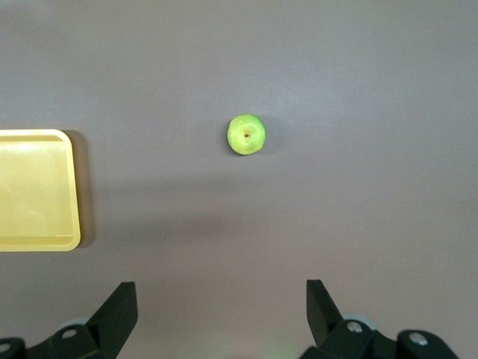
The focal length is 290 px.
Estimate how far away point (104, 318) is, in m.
0.115
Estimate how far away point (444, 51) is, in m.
0.572
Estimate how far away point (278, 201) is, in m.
0.629
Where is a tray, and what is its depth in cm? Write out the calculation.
Pixel: (37, 187)
Edges: (41, 129), (41, 250)
Apparent span = 250 - 129 = 121 px
Physical span ~ 26.3 cm
Distance from the camera = focal length * physical span / apparent span = 290 * 26.3 / 121 = 63.0 cm
